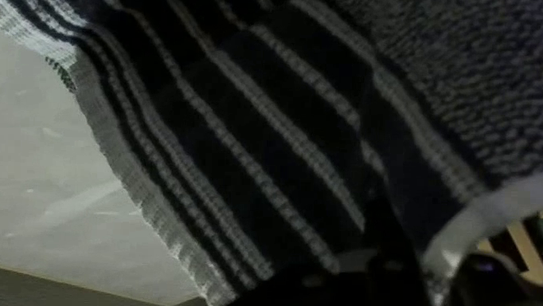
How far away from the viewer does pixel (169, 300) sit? 790 millimetres
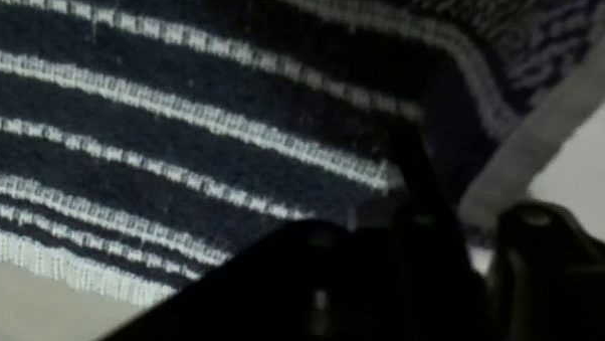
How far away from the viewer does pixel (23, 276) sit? 266 millimetres
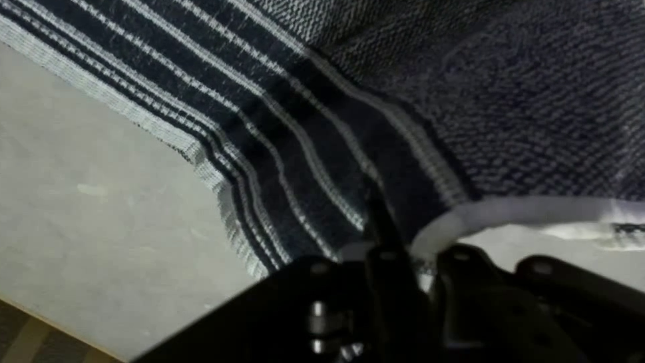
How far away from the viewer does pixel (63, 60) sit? 312 millimetres
